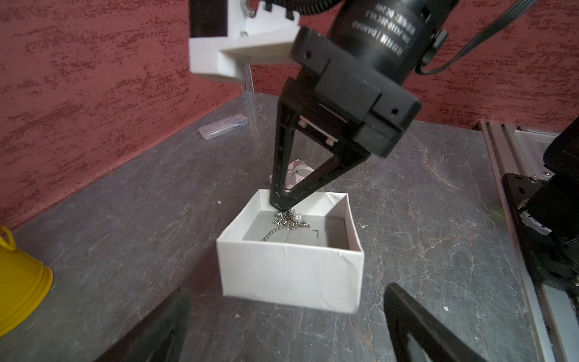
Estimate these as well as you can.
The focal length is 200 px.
The distance from the camera to the open white jewelry box located at (291, 276) is 0.11 m.
